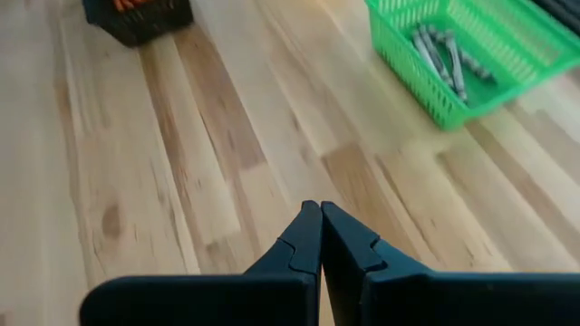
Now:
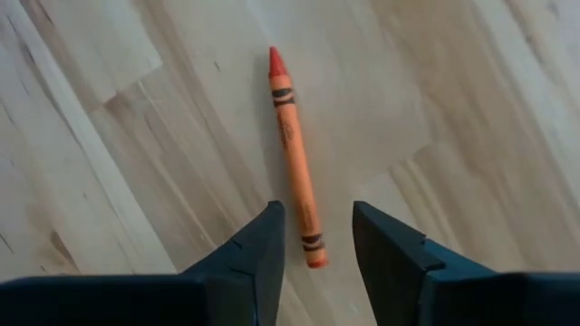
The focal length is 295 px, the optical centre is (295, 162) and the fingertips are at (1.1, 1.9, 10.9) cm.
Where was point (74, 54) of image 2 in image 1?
[196, 219]
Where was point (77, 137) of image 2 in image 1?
[185, 264]
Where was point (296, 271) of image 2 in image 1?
out of view
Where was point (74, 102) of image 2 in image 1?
[189, 243]
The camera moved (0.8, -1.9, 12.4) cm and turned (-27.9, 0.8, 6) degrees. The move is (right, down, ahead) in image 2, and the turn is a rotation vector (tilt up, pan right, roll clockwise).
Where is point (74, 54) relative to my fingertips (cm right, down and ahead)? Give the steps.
In image 1: (196, 219)
Lens distortion: small
With the camera's turn undone = (196, 219) rotated by (27.9, -0.8, -6) degrees = (188, 83)
Parallax in x = 188 - 74 = 114 px
Pixels from centre = 188 - 295 = -107 px
Depth = (focal length × move right - pixels from centre × move ahead) / parallax = (295 × 0.8 - (-107) × 12.4) / 114 = (236 - (-1326.8)) / 114 = 1562.8 / 114 = 13.7 cm
Right of the camera ≈ -10.4 cm
Down from the camera ≈ -5.1 cm
Offset = (right, down, depth) - fingertips = (-10.4, -5.1, 13.7) - (1.1, 1.9, 10.9) = (-11.5, -7.0, 2.8) cm
If I closed now, would that point be between the fingertips? no
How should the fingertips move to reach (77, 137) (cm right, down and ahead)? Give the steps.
In image 1: (185, 264)
Lens distortion: small
With the camera's turn undone = (185, 264) rotated by (27.9, -0.8, -6) degrees = (189, 127)
Parallax in x = 189 - 77 = 112 px
Pixels from centre = 189 - 295 = -106 px
Depth = (focal length × move right - pixels from centre × move ahead) / parallax = (295 × 0.8 - (-106) × 12.4) / 112 = (236 - (-1314.4)) / 112 = 1550.4 / 112 = 13.8 cm
Right of the camera ≈ -10.4 cm
Down from the camera ≈ -1.2 cm
Offset = (right, down, depth) - fingertips = (-10.4, -1.2, 13.8) - (1.1, 1.9, 10.9) = (-11.5, -3.1, 2.9) cm
If I closed now, would that point be between the fingertips? no
